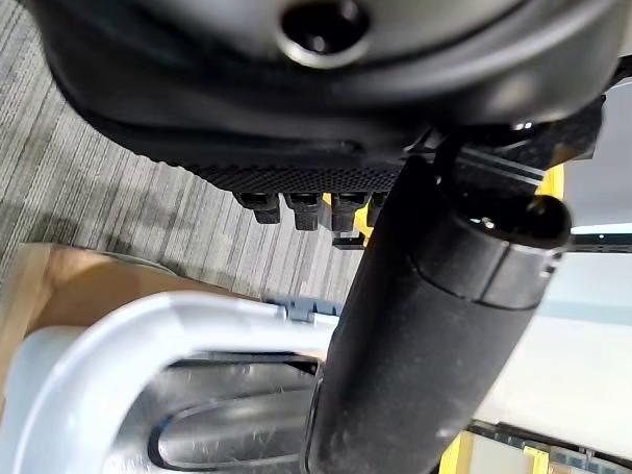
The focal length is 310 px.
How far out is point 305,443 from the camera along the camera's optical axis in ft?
0.289

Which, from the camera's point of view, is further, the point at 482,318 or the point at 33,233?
the point at 33,233

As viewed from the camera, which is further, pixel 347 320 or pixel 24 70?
pixel 24 70

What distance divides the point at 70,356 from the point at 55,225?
0.424 meters

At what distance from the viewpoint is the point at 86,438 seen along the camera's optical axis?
135 millimetres

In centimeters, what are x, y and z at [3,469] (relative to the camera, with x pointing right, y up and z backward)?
(-13.4, -9.9, -13.2)

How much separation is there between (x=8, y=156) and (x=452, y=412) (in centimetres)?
59.4

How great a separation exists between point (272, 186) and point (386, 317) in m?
0.051

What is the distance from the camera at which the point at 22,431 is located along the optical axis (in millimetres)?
132

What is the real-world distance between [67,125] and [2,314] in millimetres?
275

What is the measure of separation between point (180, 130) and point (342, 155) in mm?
31

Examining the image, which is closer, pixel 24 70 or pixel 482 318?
pixel 482 318

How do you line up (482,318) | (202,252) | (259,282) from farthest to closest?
(259,282) > (202,252) > (482,318)

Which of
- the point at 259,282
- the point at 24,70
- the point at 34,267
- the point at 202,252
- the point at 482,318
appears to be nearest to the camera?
the point at 482,318

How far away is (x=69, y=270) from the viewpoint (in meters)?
0.401

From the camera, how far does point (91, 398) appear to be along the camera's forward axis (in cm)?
14.2

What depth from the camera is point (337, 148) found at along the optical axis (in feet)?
0.207

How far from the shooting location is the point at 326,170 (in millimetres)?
80

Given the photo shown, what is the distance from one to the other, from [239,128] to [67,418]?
15.4 centimetres

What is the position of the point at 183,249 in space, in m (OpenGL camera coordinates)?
(-0.254, -0.025, -0.621)

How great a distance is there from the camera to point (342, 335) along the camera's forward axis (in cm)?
7.2

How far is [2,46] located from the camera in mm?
438

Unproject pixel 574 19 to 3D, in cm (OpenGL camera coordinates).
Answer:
(3.2, 2.7, -3.9)
